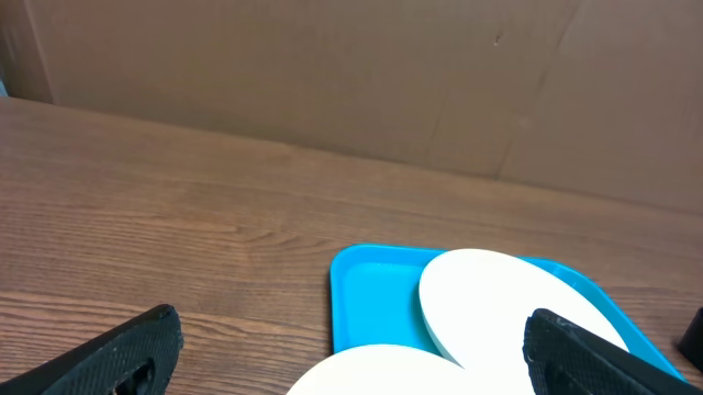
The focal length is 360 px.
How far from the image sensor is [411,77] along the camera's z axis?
1.838ft

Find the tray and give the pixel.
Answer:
(363,279)

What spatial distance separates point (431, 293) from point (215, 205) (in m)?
0.261

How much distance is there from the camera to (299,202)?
460 mm

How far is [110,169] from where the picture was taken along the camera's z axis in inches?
17.31

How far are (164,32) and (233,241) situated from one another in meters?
0.370

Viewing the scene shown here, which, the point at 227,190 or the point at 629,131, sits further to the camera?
the point at 629,131

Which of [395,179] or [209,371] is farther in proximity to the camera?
[395,179]

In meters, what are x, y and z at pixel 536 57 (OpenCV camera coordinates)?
(0.283, -0.217, 0.545)

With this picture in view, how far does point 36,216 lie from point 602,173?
833 mm

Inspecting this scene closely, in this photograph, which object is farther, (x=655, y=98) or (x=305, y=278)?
(x=655, y=98)

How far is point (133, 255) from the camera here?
1.069ft

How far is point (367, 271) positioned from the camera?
36.3 centimetres

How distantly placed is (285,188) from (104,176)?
0.703 ft

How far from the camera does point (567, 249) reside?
1.595ft

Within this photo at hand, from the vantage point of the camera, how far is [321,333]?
29.3 cm

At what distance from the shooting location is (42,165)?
1.373 feet

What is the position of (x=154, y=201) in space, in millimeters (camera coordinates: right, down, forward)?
(-224, 3, 400)
